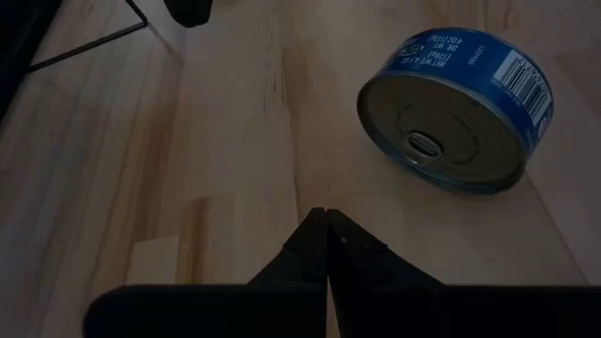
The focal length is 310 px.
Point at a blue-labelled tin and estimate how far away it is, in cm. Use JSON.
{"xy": [455, 102], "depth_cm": 12.4}
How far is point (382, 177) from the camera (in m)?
0.20
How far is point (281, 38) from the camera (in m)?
0.29
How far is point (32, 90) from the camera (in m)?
0.40
